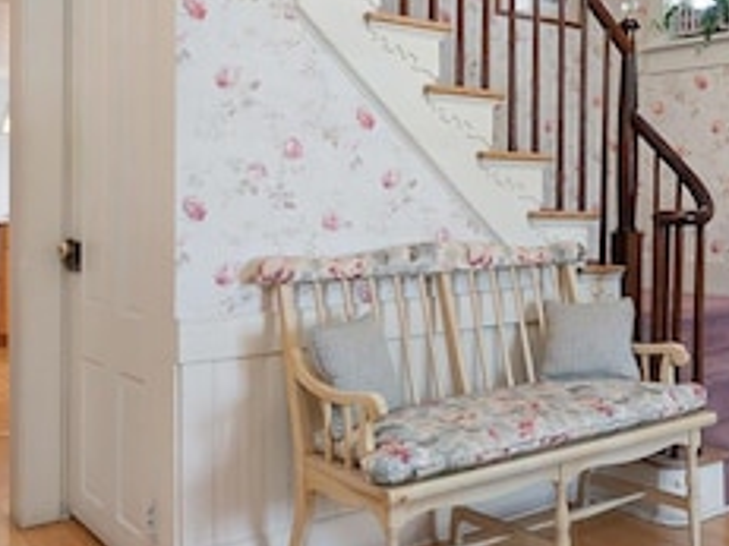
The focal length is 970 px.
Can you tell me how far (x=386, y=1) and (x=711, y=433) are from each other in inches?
89.8

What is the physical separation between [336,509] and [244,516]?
0.93 ft

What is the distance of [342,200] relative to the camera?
301 centimetres

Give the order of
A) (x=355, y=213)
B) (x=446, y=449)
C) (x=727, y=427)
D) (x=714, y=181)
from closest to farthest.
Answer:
(x=446, y=449) < (x=355, y=213) < (x=727, y=427) < (x=714, y=181)

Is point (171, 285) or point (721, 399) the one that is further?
point (721, 399)

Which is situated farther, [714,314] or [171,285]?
[714,314]

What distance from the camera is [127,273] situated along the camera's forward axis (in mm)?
3085

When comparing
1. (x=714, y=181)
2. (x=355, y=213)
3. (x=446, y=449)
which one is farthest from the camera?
(x=714, y=181)

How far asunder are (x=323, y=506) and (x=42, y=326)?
1.27m

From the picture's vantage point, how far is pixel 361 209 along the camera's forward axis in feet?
9.99

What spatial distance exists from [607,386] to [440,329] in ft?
1.87

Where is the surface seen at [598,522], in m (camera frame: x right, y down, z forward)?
(0.83, 0.87, 3.38)

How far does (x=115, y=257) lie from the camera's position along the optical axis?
317cm

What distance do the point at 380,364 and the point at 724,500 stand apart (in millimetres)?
1486

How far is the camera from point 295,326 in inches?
113

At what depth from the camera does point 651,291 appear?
351 centimetres

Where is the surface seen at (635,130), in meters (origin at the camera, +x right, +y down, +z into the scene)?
(1.01, -0.53, 3.45)

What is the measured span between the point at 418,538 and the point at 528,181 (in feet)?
4.11

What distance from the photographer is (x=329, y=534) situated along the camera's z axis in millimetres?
3027

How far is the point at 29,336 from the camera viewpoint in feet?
11.8

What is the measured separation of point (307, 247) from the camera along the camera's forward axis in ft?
9.68

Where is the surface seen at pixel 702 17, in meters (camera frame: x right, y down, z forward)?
(1.61, -1.22, 4.36)

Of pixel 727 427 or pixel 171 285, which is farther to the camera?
pixel 727 427
